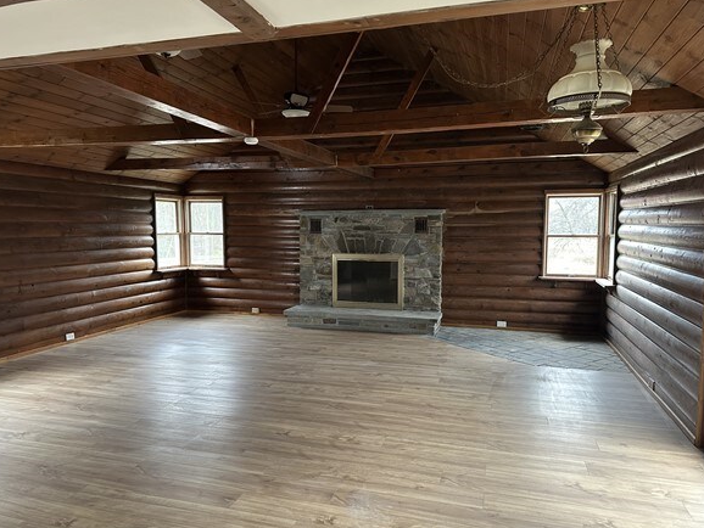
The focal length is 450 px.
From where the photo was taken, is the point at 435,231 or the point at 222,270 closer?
the point at 435,231

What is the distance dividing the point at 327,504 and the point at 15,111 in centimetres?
531

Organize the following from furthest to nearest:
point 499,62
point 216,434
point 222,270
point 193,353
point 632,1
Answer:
point 222,270 → point 193,353 → point 499,62 → point 216,434 → point 632,1

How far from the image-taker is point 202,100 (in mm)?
3794

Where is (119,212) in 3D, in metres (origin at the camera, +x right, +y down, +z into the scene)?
(-4.06, -0.90, 7.97)

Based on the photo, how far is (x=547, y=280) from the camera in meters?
7.55

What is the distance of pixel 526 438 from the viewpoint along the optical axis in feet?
12.2

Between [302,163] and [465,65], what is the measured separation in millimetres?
2739

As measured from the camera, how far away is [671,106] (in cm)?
332

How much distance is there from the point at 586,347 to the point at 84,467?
6.28m

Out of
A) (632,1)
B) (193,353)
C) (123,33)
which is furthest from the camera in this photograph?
(193,353)

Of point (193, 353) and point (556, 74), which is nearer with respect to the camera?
point (556, 74)

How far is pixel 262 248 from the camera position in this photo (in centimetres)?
918

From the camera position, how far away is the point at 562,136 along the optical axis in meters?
6.03

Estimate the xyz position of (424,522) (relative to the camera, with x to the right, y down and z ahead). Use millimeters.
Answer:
(428, 1529, 2671)

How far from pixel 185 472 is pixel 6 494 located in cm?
112

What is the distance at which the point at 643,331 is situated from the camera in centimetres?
505

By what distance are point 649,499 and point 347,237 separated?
243 inches

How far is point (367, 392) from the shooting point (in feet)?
15.8

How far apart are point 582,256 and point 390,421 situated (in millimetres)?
5042

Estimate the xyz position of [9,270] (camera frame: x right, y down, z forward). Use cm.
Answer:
(-459, 9, 611)

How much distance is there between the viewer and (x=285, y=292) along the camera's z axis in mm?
9106

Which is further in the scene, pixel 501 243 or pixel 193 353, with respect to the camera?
pixel 501 243
